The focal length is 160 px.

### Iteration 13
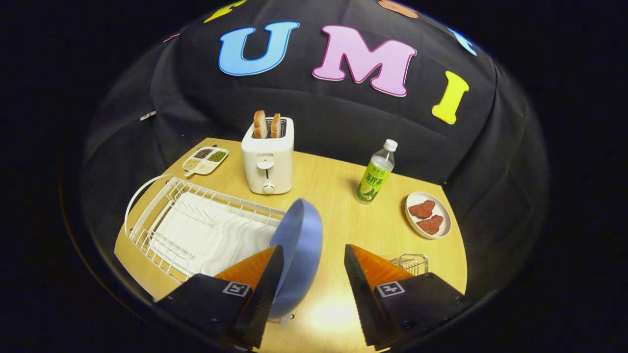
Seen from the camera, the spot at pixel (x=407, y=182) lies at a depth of 57.0 centimeters.
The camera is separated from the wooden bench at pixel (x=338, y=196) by 46.5 centimeters.
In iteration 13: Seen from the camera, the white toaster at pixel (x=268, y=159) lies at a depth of 32.8 centimeters.
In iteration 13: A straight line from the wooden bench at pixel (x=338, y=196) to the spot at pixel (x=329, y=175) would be 10.4 centimeters long.

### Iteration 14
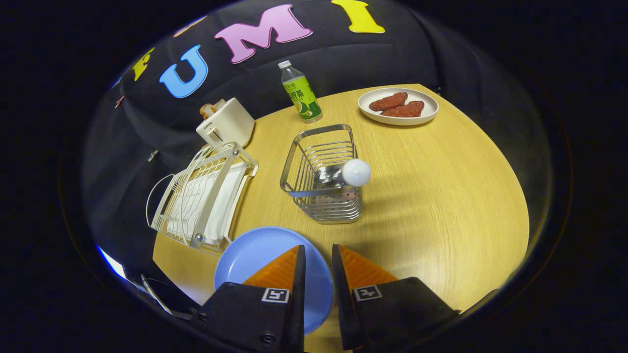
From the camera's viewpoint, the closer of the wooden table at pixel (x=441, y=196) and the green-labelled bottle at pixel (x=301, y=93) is the wooden table.
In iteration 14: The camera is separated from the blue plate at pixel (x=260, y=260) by 19.4 centimeters.

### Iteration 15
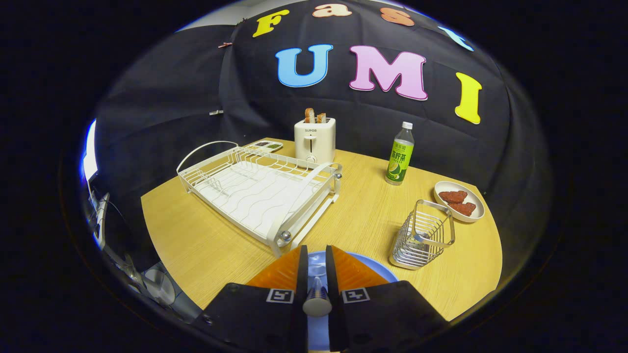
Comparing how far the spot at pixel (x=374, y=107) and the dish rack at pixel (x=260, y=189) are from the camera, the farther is the spot at pixel (x=374, y=107).
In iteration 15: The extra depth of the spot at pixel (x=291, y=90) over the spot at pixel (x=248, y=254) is 42.0 centimeters.
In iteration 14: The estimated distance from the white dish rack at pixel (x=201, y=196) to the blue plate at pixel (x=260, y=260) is 32.7 centimeters.
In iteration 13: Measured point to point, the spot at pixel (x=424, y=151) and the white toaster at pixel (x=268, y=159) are 67.4 centimeters apart.
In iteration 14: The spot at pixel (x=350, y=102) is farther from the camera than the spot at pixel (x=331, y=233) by 22.1 centimeters.
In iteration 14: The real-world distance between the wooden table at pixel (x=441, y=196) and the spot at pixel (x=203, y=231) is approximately 35.2 centimeters.
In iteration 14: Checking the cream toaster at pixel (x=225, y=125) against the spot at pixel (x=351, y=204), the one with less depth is the spot at pixel (x=351, y=204).
